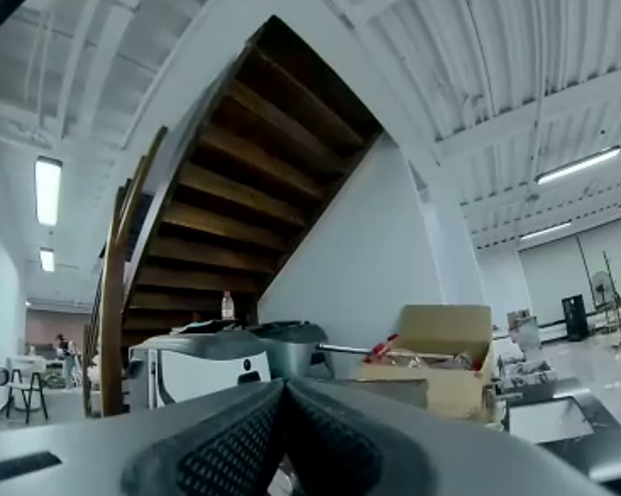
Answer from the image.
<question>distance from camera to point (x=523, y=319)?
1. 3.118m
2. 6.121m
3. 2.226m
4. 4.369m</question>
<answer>4</answer>
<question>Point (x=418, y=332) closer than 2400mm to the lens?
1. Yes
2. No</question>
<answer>1</answer>
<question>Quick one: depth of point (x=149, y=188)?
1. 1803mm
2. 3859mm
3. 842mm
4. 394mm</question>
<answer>1</answer>
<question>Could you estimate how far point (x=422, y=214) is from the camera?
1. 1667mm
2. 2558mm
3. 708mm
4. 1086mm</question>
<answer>1</answer>
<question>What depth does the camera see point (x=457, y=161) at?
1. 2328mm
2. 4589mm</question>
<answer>1</answer>
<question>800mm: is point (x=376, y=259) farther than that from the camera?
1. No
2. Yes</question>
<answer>2</answer>
